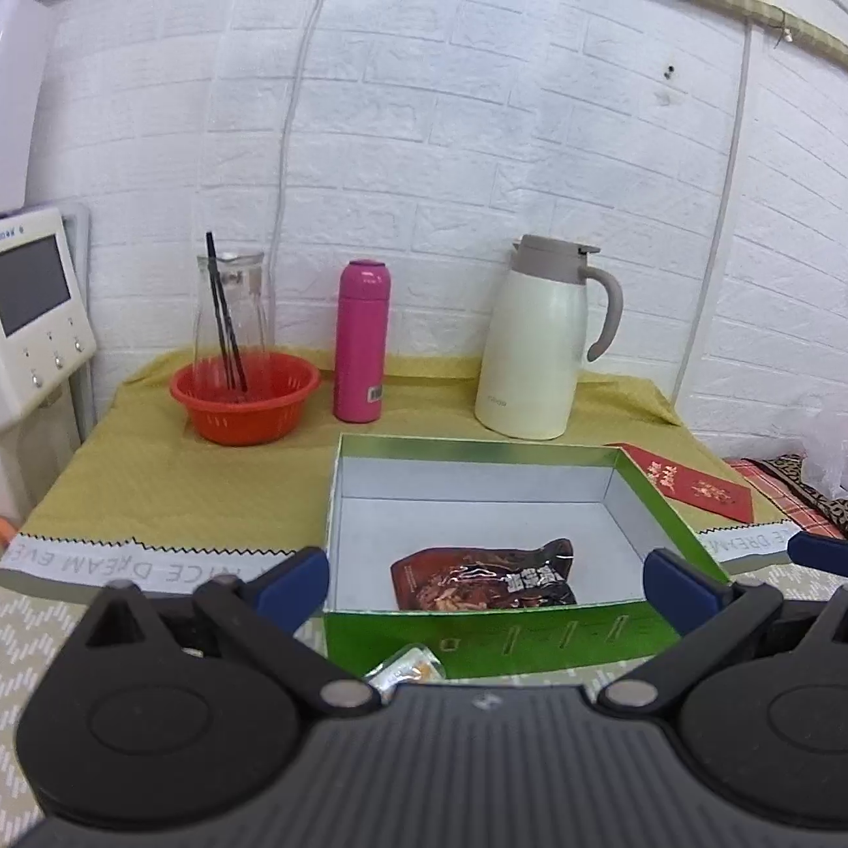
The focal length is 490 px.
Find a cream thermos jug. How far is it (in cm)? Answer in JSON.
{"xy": [539, 346], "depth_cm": 58.7}
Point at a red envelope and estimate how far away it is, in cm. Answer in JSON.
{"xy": [698, 486], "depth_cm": 58.0}
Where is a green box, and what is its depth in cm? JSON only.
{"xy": [503, 636], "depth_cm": 27.1}
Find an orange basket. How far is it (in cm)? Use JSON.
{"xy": [245, 410], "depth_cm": 44.6}
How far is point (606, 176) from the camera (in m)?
0.618
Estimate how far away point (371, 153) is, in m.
0.529
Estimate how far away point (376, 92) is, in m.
0.490
